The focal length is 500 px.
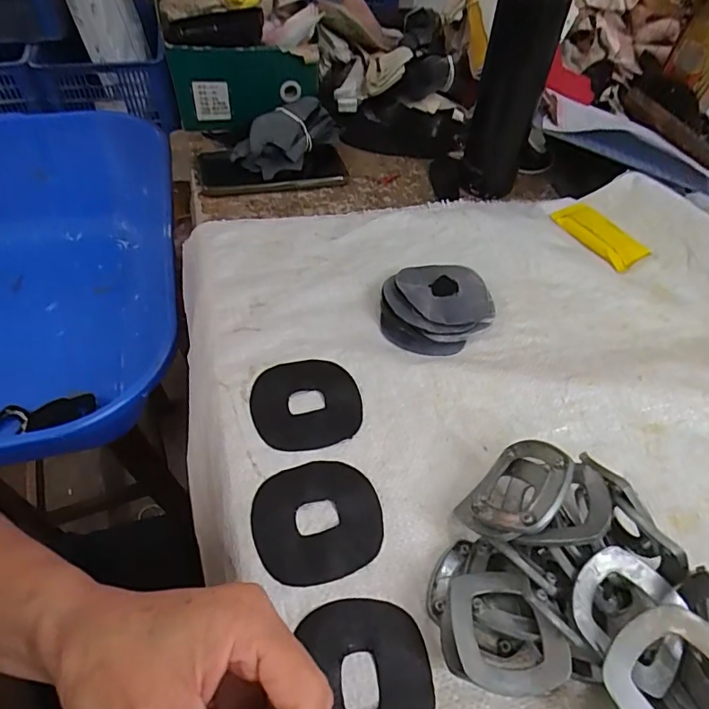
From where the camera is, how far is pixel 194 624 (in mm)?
188

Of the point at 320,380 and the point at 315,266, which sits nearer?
the point at 320,380

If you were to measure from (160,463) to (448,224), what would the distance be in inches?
24.71

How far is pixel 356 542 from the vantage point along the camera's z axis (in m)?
0.31

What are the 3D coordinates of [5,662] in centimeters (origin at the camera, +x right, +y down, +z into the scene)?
(-15.4, 13.6, 22.0)

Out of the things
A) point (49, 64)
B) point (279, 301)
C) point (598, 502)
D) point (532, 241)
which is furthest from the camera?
point (49, 64)

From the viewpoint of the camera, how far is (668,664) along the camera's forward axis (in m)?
0.26

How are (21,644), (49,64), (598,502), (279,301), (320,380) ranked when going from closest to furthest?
(21,644), (598,502), (320,380), (279,301), (49,64)

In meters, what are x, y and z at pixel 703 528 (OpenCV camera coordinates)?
(0.239, 0.119, 0.341)

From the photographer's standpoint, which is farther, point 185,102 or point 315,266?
point 185,102

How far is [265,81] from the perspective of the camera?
0.61 m

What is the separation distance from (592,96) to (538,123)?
0.15 m

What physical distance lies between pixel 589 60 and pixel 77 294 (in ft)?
2.66

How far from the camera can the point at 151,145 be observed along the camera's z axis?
2.524ft

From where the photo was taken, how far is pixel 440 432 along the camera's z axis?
37.4cm

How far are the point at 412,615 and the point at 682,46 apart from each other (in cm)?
78.0

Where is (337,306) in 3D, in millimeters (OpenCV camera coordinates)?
(-15, -43, 448)

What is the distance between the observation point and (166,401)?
1130mm

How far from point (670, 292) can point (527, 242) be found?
0.481ft

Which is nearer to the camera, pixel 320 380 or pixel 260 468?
pixel 260 468

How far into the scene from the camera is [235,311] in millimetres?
429

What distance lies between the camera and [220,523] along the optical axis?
0.33m

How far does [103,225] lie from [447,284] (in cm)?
67.0
